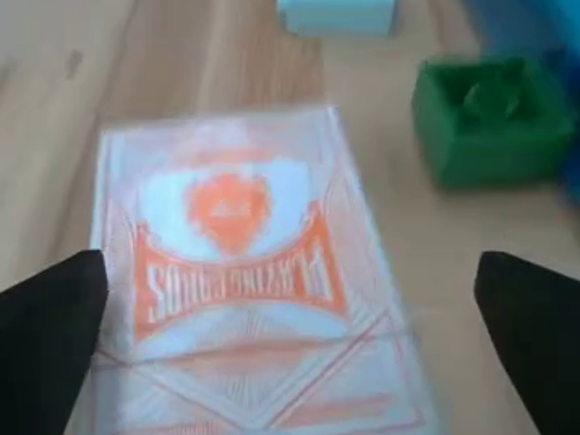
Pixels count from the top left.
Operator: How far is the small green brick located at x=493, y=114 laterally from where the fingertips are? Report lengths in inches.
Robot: About 2.2 inches right.
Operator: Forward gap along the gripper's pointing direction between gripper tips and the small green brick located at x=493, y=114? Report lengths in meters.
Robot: Looks like 0.043 meters.
